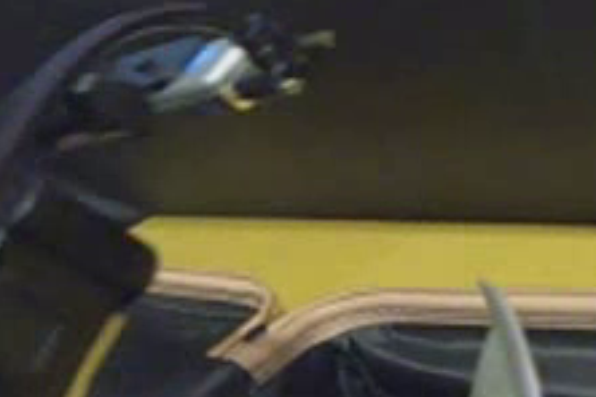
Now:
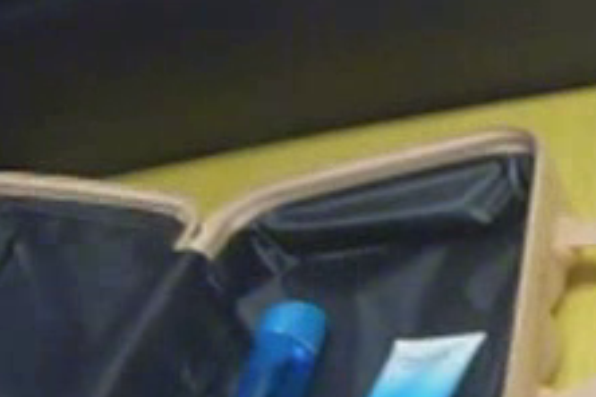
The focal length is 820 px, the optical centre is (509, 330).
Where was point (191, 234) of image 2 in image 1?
[247, 336]
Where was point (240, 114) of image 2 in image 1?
[393, 175]
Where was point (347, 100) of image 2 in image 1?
[539, 188]
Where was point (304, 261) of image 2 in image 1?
out of view
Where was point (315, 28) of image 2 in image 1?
[514, 75]
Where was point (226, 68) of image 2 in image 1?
[385, 109]
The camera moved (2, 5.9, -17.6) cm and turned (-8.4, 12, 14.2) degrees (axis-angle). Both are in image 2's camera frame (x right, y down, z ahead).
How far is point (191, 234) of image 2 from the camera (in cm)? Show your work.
Match in image 1: (247, 336)
Lens distortion: too large to triangulate
Depth by eye ≈ 50.0 cm
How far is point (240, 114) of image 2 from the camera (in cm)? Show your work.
Match in image 1: (393, 175)
Lens distortion: too large to triangulate
Depth by eye ≈ 60.7 cm
